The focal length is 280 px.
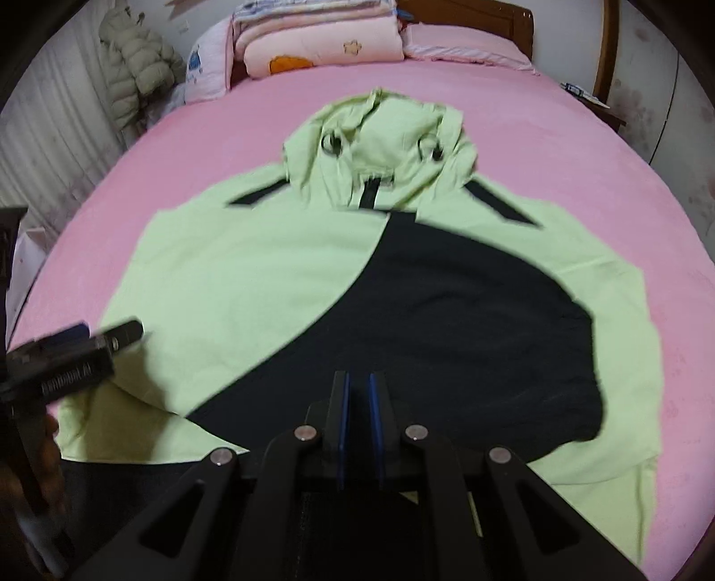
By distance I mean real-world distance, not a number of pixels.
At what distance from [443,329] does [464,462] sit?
3.96 inches

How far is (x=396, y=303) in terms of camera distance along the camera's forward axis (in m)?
0.172

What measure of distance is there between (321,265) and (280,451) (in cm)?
15.0

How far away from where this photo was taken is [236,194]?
26.3 centimetres

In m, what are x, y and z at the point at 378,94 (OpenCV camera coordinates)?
(0.031, -0.320, 0.320)

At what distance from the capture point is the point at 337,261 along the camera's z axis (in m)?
0.199

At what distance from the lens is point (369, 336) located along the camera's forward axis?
0.532ft

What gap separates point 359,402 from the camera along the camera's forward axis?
0.436 ft

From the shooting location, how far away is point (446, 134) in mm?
250

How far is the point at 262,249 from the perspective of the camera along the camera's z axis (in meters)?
0.214

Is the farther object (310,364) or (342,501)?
(310,364)

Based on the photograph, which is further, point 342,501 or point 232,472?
point 342,501

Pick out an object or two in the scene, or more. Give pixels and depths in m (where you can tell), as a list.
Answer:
- hood (384, 148): 0.261 m
- pink bed (581, 148)

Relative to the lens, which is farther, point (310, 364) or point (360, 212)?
point (360, 212)

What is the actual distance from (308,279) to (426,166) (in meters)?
0.166

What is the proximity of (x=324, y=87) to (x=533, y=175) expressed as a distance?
0.556 m

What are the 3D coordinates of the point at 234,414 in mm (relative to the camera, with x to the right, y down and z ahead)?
(-73, 64, 141)

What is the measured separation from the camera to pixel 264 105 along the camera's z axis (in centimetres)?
50.0
